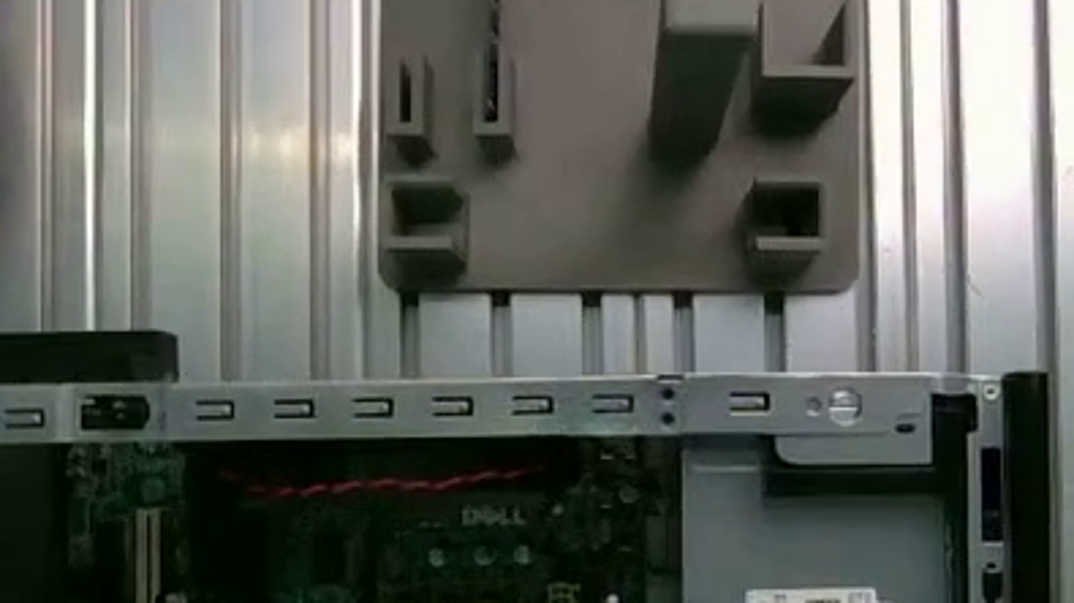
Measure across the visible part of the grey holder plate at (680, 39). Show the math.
Real span: about 20.2 cm
Endpoints: (382, 39), (860, 39)
Apparent span = 860 - 382 = 478 px
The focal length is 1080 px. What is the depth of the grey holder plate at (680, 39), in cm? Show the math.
Depth = focal length * real span / apparent span = 1080 * 20.2 / 478 = 45.6 cm
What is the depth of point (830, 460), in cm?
29.9
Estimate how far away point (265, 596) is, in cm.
44.8
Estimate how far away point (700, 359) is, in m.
0.464
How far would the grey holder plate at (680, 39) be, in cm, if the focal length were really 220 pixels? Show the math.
Depth = focal length * real span / apparent span = 220 * 20.2 / 478 = 9.3 cm
